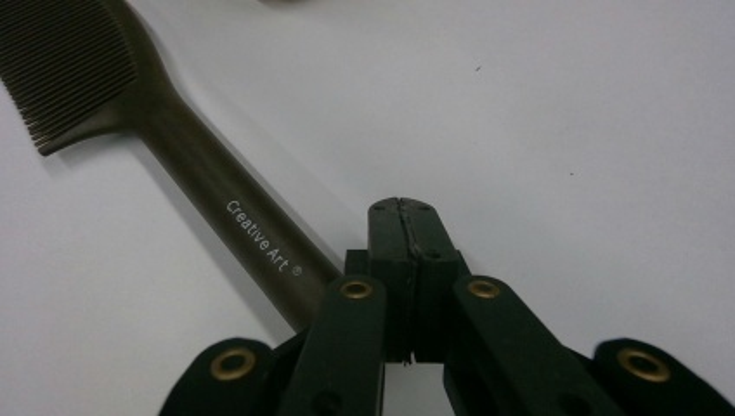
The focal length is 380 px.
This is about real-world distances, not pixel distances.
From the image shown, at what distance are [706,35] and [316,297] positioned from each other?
0.226 metres

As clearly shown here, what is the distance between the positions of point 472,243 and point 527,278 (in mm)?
21

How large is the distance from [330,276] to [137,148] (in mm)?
90

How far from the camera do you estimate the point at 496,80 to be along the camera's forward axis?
0.517 ft

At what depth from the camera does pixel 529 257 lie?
12.4cm

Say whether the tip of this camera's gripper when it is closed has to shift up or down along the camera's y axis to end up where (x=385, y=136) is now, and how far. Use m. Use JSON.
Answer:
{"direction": "up", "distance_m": 0.033}

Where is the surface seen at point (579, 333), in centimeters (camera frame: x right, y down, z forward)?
(6.5, 3.9, 11.5)

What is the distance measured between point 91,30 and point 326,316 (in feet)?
0.478

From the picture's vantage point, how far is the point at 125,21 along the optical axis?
5.14 inches

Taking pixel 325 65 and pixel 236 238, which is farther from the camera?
pixel 325 65

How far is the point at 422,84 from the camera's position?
0.153 meters

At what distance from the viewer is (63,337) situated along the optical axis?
0.103 meters

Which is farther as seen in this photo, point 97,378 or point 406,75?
point 406,75

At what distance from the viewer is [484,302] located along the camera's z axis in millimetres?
65

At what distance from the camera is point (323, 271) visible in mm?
86

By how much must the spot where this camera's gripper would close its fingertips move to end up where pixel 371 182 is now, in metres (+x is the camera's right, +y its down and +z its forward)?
(-0.007, -0.015, 0.019)

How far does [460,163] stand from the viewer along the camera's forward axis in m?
0.138

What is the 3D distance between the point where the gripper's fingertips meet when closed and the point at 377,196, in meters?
0.021

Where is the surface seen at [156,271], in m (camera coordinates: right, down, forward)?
(-0.063, 0.019, 0.112)

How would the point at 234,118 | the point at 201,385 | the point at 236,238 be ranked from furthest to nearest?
the point at 234,118 → the point at 236,238 → the point at 201,385

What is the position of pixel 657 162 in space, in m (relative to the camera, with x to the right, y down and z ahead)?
(0.114, -0.018, 0.146)

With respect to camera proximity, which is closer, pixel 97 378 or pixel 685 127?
pixel 97 378

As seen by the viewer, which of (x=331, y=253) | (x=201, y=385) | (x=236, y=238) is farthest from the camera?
(x=331, y=253)

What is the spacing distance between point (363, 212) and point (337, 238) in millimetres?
13

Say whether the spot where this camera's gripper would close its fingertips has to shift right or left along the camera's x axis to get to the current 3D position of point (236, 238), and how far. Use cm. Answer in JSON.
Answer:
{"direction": "left", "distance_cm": 4.1}

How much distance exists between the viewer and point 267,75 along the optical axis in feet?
0.488

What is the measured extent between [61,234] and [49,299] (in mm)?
20
